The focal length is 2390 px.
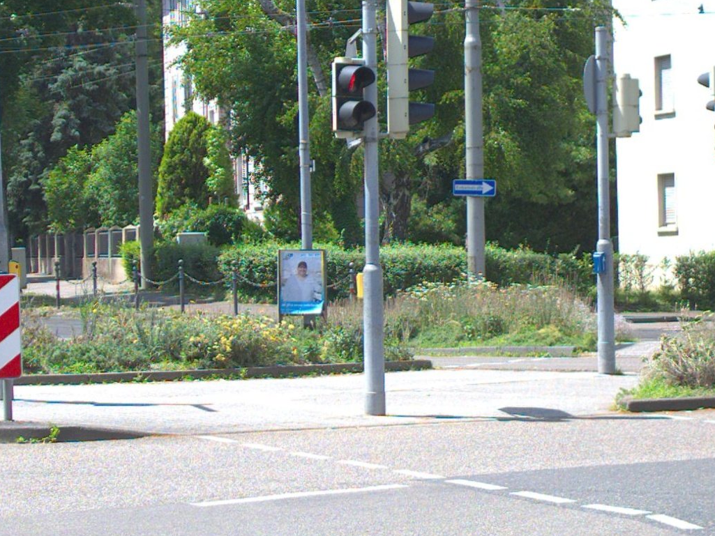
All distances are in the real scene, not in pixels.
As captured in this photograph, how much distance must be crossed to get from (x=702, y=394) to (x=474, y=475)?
225 inches

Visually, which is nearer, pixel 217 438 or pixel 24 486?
pixel 24 486

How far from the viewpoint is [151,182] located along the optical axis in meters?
70.9

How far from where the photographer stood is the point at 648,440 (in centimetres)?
1712

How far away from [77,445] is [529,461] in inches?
134

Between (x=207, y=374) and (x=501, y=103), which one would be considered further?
(x=501, y=103)

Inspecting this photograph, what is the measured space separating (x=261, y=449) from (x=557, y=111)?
32073 mm

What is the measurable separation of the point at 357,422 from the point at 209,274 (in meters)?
36.4

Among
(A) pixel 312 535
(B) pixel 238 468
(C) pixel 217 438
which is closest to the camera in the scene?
(A) pixel 312 535

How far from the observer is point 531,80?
48.1 metres

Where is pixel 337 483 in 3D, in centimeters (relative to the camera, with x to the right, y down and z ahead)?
(-12, 126, 1409)

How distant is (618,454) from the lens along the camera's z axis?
16024mm

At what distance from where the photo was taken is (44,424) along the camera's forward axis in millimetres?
17316

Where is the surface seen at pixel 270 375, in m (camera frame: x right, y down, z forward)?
(-0.87, 1.07, 23.83)

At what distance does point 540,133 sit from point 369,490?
34665 mm

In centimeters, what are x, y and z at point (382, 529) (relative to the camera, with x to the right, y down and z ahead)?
(12, 131, 1206)

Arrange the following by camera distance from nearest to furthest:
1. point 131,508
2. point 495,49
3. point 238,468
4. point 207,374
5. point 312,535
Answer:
point 312,535
point 131,508
point 238,468
point 207,374
point 495,49

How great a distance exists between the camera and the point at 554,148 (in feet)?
158

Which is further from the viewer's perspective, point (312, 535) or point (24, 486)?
point (24, 486)

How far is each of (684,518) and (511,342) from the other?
58.1 feet

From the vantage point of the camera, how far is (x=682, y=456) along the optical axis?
16001 millimetres

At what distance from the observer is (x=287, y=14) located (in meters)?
55.4

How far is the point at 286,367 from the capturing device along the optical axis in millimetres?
24032
